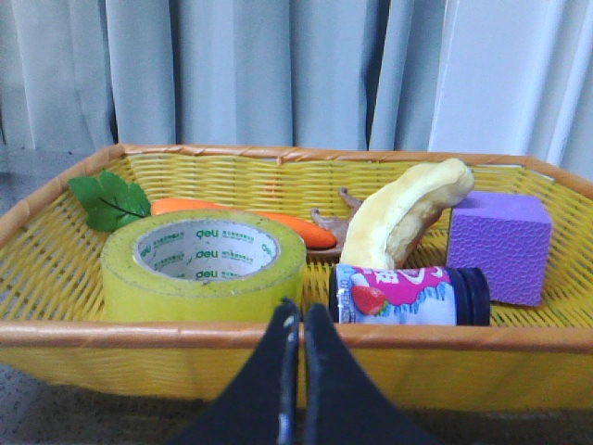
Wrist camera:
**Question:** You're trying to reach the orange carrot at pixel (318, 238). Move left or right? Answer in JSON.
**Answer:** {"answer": "right"}

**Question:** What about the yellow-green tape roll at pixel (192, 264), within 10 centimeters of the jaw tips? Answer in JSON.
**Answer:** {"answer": false}

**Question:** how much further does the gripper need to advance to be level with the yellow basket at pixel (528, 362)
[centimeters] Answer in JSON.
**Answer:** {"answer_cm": 4.4}

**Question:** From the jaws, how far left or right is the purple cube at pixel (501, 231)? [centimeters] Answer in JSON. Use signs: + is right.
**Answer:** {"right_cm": 13.2}

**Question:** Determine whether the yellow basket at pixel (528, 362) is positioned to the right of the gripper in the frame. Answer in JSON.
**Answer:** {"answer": true}

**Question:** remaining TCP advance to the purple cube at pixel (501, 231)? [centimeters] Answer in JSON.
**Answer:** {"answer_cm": 17.1}

